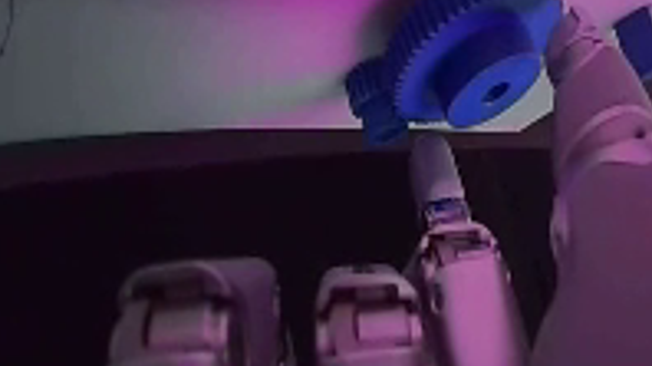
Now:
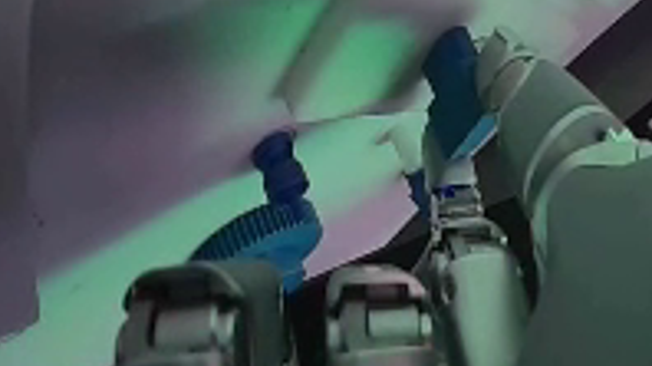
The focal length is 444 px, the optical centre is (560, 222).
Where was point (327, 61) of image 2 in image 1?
out of view
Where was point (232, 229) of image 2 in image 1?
out of view
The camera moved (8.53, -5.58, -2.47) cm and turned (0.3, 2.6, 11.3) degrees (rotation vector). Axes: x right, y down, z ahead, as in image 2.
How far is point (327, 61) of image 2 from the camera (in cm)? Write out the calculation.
Match in image 1: out of view, so can't triangulate
Depth ≈ 9.8 cm
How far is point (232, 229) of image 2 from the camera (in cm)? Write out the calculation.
Match in image 1: out of view, so can't triangulate
Depth ≈ 13.7 cm
